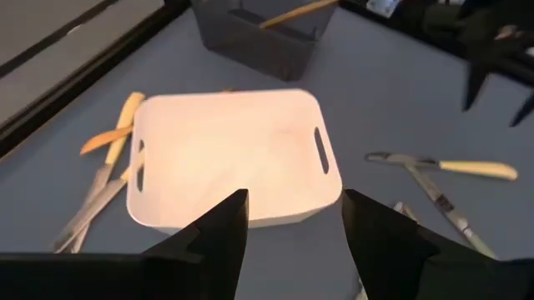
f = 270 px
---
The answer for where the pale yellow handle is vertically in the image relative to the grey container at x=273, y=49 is down.
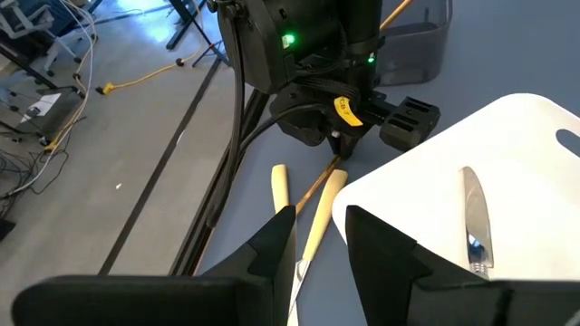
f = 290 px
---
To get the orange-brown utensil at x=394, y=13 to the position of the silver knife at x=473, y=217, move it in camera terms 1.2 in to the right, 9.8 in down and 4.6 in back.
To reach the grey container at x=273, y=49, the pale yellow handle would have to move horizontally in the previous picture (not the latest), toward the left.
